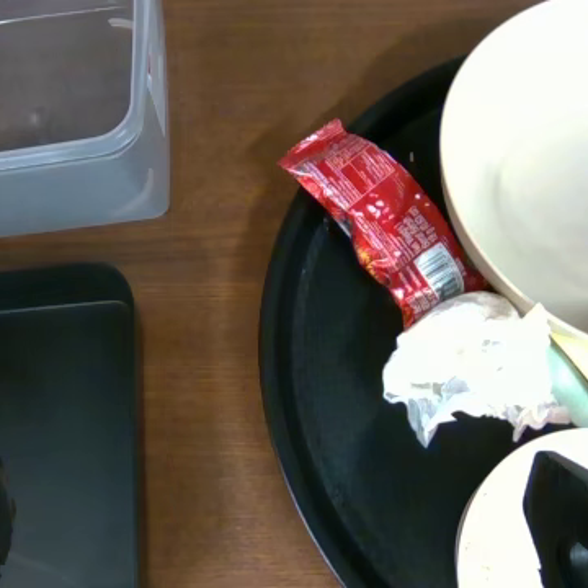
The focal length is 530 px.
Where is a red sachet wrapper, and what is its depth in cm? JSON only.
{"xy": [345, 170], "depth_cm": 27.7}
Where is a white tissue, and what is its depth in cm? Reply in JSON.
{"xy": [464, 366], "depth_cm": 24.7}
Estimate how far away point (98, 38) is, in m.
0.357
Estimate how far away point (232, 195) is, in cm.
31.7
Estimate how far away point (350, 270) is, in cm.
29.4
